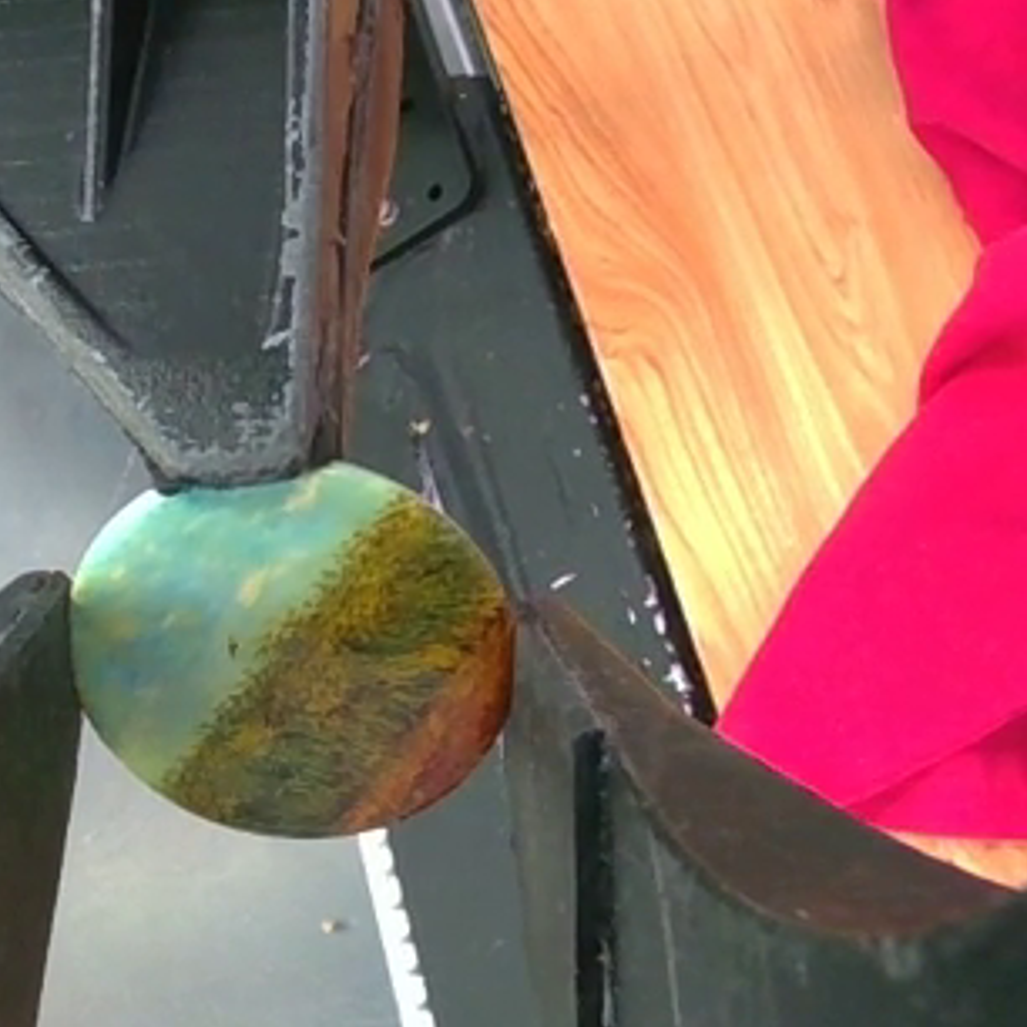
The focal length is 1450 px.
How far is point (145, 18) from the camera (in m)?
0.154
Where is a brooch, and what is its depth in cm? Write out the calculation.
Pixel: (300, 659)
Edges: (80, 692), (507, 621)
Apparent size = √((507 − 80)² + (692 − 621)²) = 433 px
Physical size ≈ 4.1 cm
Distance = focal length × physical size ÷ apparent size = 1450 × 4.1 ÷ 433 = 13.7 cm
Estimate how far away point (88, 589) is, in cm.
13.6
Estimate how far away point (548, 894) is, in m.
0.114
